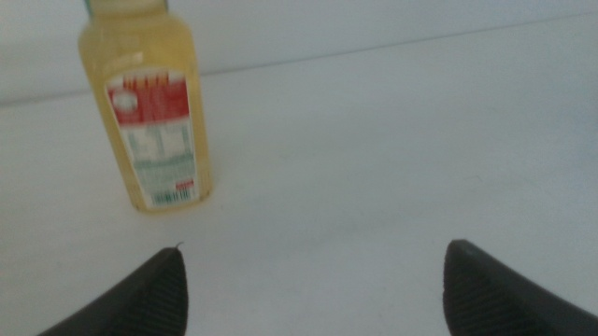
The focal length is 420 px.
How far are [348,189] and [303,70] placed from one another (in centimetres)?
18.1

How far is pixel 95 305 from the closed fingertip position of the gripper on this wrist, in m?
0.056

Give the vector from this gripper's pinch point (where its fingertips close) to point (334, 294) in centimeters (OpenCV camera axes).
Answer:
(1.9, 5.1, 15.5)

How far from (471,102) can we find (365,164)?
16.1cm

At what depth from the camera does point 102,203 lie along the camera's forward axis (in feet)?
1.047

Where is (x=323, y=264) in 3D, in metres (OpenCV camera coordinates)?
(0.017, 0.066, 0.290)

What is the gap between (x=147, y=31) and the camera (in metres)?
0.222

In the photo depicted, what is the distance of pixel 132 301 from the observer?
8.8cm

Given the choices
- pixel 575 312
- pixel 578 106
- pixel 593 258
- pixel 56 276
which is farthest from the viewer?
pixel 578 106

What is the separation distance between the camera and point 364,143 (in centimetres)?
39.2

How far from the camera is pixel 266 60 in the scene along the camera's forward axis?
48.7 centimetres

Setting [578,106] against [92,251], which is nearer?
[92,251]

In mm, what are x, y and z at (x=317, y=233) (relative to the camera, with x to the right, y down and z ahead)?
(13, 48, 309)

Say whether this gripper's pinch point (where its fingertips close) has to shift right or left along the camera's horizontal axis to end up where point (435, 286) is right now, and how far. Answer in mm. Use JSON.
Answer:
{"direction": "right", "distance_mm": 88}

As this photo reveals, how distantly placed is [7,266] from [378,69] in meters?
0.394

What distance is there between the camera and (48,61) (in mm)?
395

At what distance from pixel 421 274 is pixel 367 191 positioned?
8.1 centimetres

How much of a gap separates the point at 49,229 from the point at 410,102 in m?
0.346

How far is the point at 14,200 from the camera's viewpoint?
315 millimetres

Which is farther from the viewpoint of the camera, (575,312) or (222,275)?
(222,275)

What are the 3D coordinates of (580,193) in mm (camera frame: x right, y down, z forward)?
(237, 22, 358)

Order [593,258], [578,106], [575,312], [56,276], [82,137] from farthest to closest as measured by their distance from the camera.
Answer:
1. [578,106]
2. [82,137]
3. [593,258]
4. [56,276]
5. [575,312]

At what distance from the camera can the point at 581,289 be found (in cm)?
29.3

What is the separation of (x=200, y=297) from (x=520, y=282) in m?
0.216

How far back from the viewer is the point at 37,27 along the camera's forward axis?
370 millimetres

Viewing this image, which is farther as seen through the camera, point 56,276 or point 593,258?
point 593,258

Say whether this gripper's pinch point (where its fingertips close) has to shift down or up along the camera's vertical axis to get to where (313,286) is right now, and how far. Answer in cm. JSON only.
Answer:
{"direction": "down", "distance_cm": 4.7}
